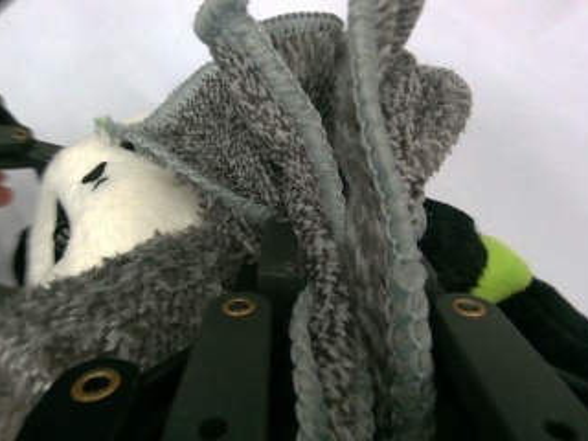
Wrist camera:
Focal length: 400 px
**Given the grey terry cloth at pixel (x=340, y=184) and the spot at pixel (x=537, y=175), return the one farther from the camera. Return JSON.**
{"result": "spot at pixel (x=537, y=175)"}

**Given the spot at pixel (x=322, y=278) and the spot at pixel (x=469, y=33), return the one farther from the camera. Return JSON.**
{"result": "spot at pixel (x=469, y=33)"}

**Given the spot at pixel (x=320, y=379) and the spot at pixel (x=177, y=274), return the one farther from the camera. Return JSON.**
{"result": "spot at pixel (x=177, y=274)"}

